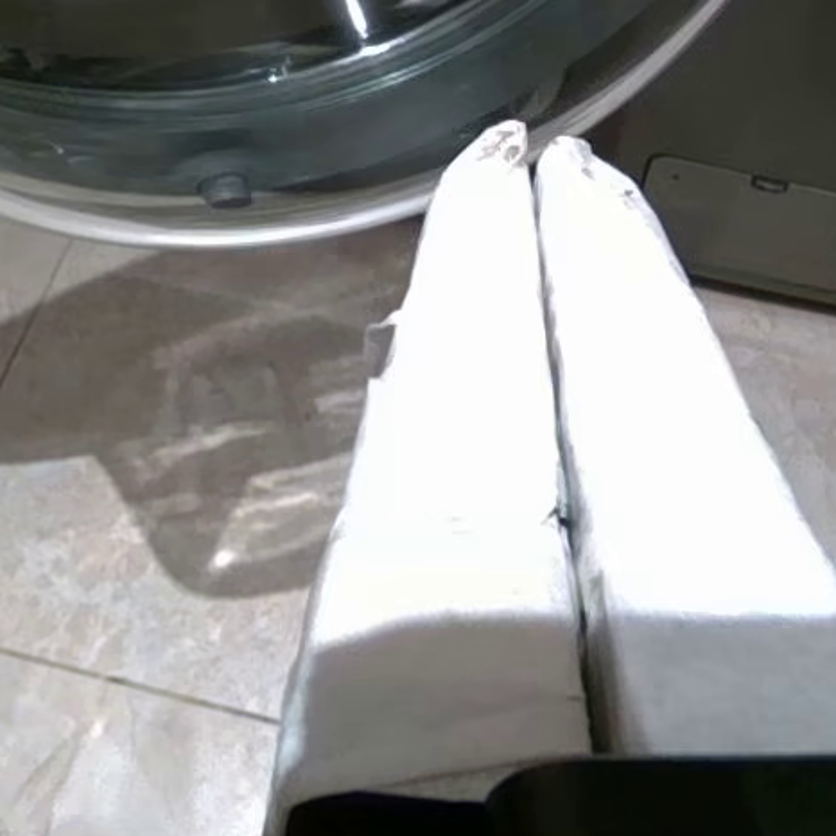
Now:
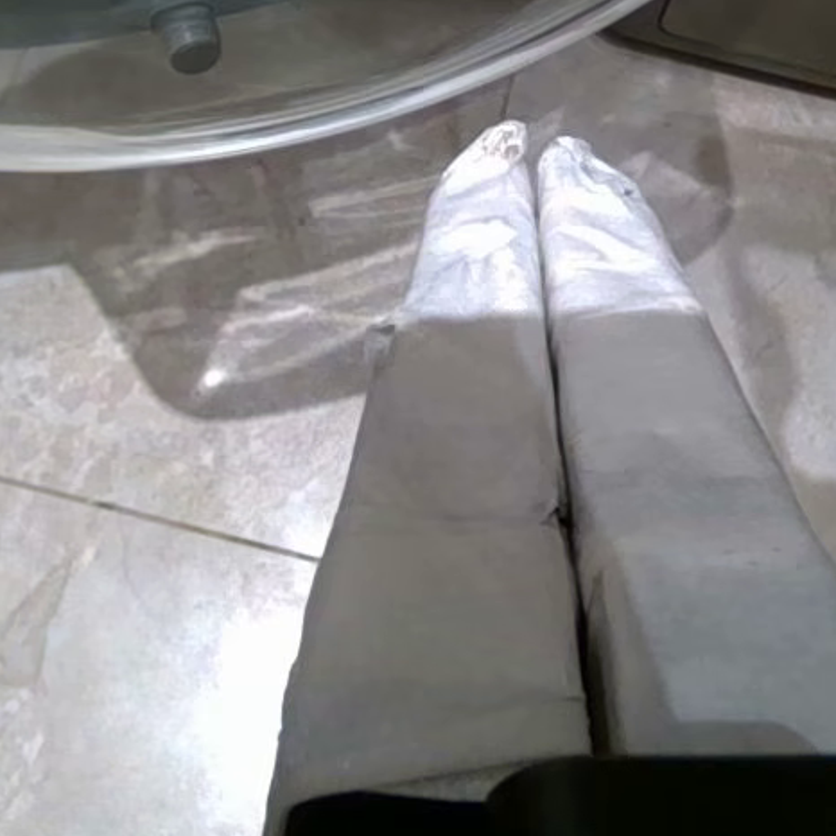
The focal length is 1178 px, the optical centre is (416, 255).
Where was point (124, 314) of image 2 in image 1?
[142, 500]
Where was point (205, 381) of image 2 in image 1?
[215, 561]
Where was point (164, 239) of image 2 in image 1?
[181, 432]
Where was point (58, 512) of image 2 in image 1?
[71, 686]
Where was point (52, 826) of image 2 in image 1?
out of view
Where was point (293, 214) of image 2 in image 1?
[300, 410]
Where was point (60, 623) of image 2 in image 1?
[66, 796]
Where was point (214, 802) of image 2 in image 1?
out of view
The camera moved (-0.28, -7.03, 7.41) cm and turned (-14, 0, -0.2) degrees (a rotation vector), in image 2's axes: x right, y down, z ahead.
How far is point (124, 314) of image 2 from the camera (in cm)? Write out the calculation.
Same point in image 1: (142, 500)
Lens distortion: small
Without the rotation = (142, 500) rotated by (14, 0, 0.2) degrees = (147, 208)
Parallax in y = 208 - 314 = -106 px
Pixels from centre = 208 - 255 = -47 px
Depth = (focal length × move down - pixels from centre × move ahead) / parallax = (1178 × (-7.03) - (-47) × 7.41) / (-106) = (-8281.34 - (-348.27)) / (-106) = -7933.07 / (-106) = 74.8 cm
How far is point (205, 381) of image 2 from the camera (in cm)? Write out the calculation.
Same point in image 1: (215, 561)
Lens distortion: small
Without the rotation = (215, 561) rotated by (14, 0, 0.2) degrees = (221, 266)
Parallax in y = 266 - 381 = -115 px
Pixels from centre = 266 - 255 = 11 px
Depth = (focal length × move down - pixels from centre × move ahead) / parallax = (1178 × (-7.03) - 11 × 7.41) / (-115) = (-8281.34 - 81.51) / (-115) = -8362.85 / (-115) = 72.7 cm
